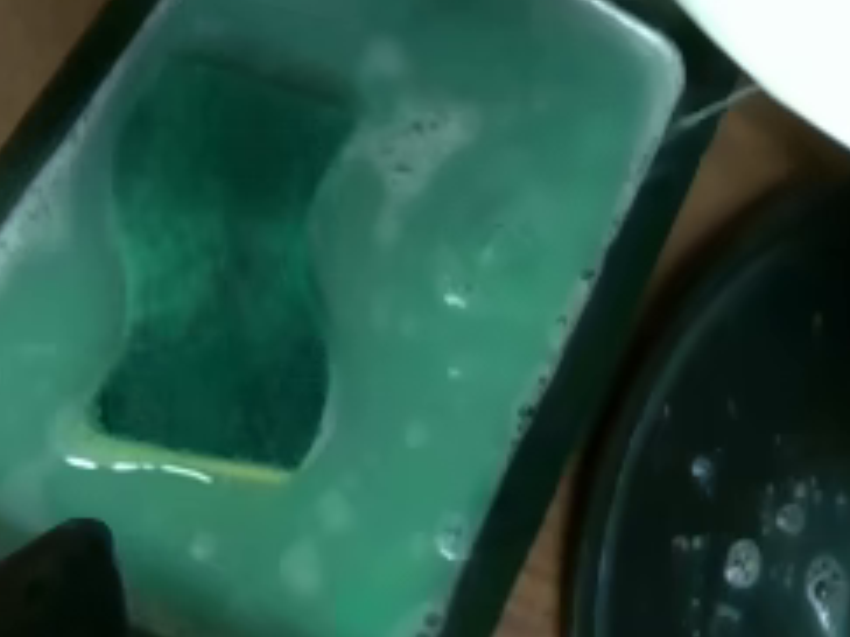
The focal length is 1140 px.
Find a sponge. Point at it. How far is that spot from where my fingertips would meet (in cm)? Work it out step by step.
Where the fingertips would meet: at (556, 586), depth ≈ 9.5 cm
Sponge: at (229, 134), depth ≈ 35.2 cm
Forward = object depth − fingertip depth = 35.2 − 9.5 = 25.7 cm
Right of the fingertips ≈ -10.4 cm
Down from the fingertips ≈ -4.9 cm
Total distance = √(forward² + right² + down²) = √(25.7² + (-10.4)² + (-4.9)²) = 28.2 cm
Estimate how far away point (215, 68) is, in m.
0.359
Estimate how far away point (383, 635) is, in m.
0.351
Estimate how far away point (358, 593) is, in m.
0.351
